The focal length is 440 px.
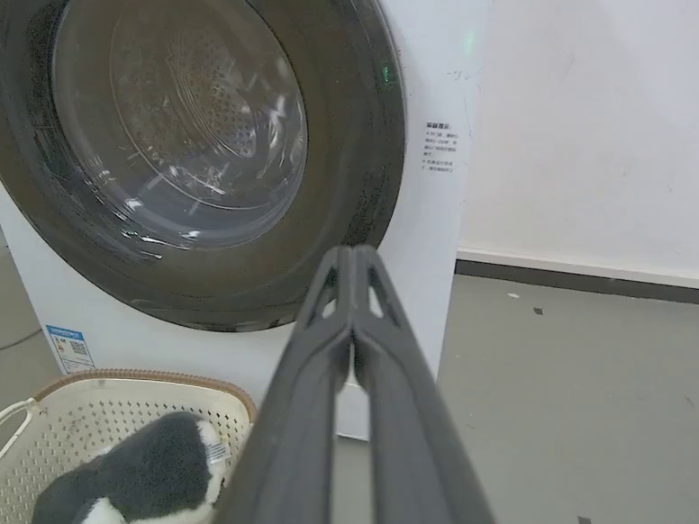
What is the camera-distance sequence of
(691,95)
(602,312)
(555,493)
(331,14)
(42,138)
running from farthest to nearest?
(602,312) → (691,95) → (555,493) → (42,138) → (331,14)

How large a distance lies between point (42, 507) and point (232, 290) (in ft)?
1.09

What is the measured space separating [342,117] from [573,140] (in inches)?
25.78

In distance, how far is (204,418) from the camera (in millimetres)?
601

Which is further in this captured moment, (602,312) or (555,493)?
(602,312)

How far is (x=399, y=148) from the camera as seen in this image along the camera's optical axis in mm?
376

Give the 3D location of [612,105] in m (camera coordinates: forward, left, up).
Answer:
(0.802, -0.491, 0.291)

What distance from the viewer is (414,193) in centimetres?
43.6

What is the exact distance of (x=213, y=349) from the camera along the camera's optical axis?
2.043 ft

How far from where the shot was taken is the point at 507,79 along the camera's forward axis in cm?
81.3

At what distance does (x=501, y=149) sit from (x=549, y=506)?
2.058ft

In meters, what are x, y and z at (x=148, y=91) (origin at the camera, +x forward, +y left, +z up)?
(0.489, 0.232, 0.196)

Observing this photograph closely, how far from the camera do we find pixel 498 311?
965 millimetres

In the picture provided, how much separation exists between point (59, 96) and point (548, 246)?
93.0cm

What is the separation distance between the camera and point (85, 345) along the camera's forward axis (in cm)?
68.9

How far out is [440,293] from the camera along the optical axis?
49.2cm

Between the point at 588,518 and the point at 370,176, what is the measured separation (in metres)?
0.56

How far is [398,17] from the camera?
0.36m

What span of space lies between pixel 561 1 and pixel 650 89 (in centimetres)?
23.1

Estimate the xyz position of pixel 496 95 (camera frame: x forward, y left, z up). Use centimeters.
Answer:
(83.2, -28.3, 32.0)

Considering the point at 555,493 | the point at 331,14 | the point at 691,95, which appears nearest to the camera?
the point at 331,14

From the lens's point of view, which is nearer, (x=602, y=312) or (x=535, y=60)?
(x=535, y=60)

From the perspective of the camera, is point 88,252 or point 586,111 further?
point 586,111
